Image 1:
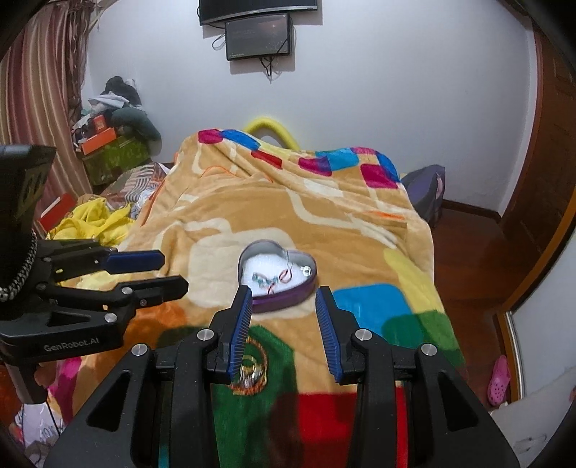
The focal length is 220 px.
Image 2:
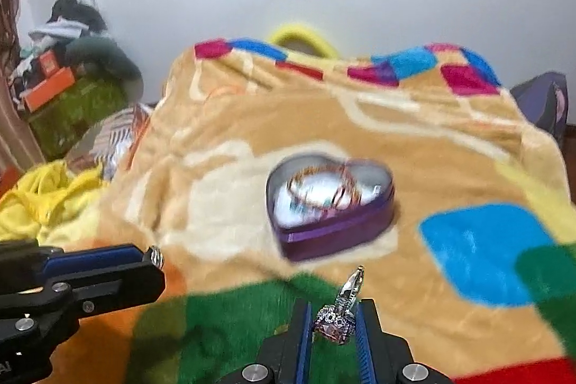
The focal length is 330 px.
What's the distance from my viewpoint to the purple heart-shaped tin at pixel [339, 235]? The camera is separated from the purple heart-shaped tin at pixel [339, 235] by 222mm.
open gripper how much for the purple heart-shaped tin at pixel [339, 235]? The estimated width of the purple heart-shaped tin at pixel [339, 235] is 93mm.
